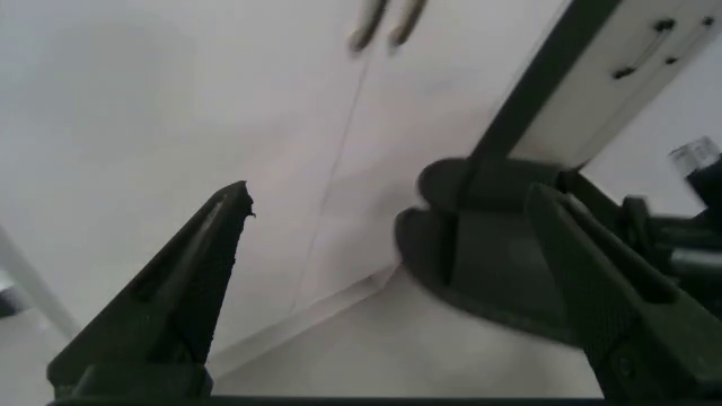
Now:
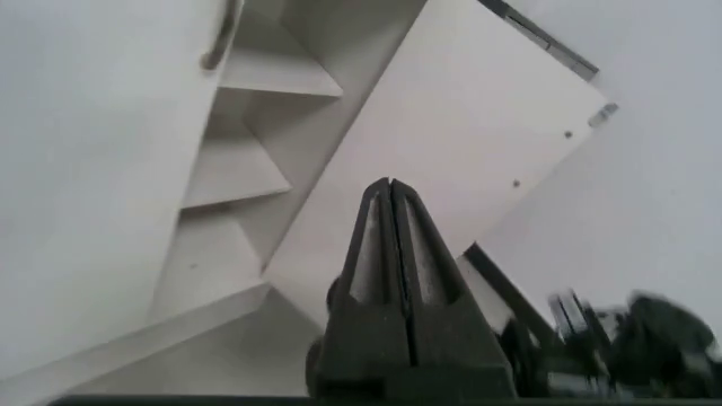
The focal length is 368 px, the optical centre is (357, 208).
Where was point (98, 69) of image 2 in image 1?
[281, 30]
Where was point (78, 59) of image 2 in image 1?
[264, 21]
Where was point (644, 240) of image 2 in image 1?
out of view
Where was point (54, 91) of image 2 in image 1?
[244, 63]
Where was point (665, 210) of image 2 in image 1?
out of view
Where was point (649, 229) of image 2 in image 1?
out of view
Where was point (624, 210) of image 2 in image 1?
out of view
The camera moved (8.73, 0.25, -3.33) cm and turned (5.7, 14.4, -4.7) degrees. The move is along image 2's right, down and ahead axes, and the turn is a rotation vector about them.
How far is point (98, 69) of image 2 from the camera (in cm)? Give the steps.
Match in image 1: (281, 30)
Lens distortion: small
Corrected for the turn = (281, 30) rotated by (-5.7, -14.4, 4.7) degrees = (198, 51)
Disparity in x = 198 - 98 = 100 px
Pixels from centre = 198 - 357 = -159 px
Depth = (focal length * move right - pixels from centre * move ahead) / disparity = (368 * 8.73 - (-159) * (-3.33)) / 100 = (3212.64 - 529.47) / 100 = 2683.17 / 100 = 26.8 cm
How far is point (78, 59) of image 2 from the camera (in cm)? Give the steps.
Match in image 1: (264, 21)
Lens distortion: small
Corrected for the turn = (264, 21) rotated by (-5.7, -14.4, 4.7) degrees = (180, 39)
Disparity in x = 180 - 78 = 102 px
Pixels from centre = 180 - 357 = -177 px
Depth = (focal length * move right - pixels from centre * move ahead) / disparity = (368 * 8.73 - (-177) * (-3.33)) / 102 = (3212.64 - 589.41) / 102 = 2623.23 / 102 = 25.7 cm
